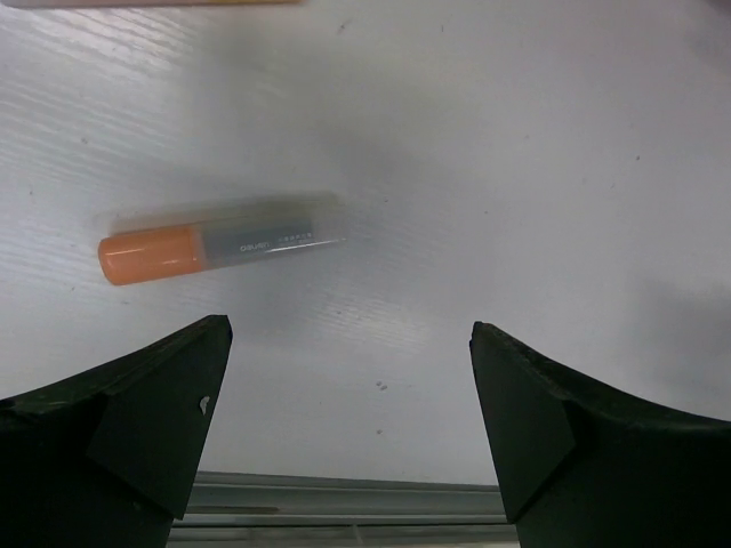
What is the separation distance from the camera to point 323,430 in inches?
11.83

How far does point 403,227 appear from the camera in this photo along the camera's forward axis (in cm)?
25.5

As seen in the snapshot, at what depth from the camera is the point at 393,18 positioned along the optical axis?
8.23 inches

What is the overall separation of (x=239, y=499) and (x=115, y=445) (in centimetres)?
25.5

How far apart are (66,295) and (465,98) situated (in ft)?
0.735

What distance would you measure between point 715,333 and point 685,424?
1.377 feet

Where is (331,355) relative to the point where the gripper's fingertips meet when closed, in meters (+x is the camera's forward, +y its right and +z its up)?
(0.127, -0.015, -0.031)

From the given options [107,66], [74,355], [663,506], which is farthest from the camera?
[74,355]

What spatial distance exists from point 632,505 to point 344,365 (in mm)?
228

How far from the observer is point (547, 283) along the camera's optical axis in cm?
30.6

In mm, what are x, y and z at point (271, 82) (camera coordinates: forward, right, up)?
(205, -43, 90)

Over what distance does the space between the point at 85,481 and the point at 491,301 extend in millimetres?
259

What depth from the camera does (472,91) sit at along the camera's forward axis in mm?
235

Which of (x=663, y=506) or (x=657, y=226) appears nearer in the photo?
(x=663, y=506)

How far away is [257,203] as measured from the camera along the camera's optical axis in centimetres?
22.5

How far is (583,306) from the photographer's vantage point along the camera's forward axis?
12.78 inches

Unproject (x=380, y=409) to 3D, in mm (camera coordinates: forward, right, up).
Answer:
(307, 10, -90)

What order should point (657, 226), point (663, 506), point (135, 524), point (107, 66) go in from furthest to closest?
1. point (657, 226)
2. point (107, 66)
3. point (135, 524)
4. point (663, 506)

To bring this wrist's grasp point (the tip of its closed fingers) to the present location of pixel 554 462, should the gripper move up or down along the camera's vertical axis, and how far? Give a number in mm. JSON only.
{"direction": "down", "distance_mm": 18}

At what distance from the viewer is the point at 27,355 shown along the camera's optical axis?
0.730ft

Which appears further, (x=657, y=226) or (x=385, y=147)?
(x=657, y=226)

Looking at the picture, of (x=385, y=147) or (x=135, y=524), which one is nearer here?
(x=135, y=524)

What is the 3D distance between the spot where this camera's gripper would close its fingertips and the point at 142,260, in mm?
113

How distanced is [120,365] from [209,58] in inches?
5.91

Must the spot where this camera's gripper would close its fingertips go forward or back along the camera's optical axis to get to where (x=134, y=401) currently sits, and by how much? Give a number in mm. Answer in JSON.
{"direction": "back", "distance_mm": 58}

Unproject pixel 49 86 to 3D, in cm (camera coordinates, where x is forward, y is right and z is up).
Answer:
(18.1, -12.9, 7.8)

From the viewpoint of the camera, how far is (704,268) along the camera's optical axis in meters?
0.348
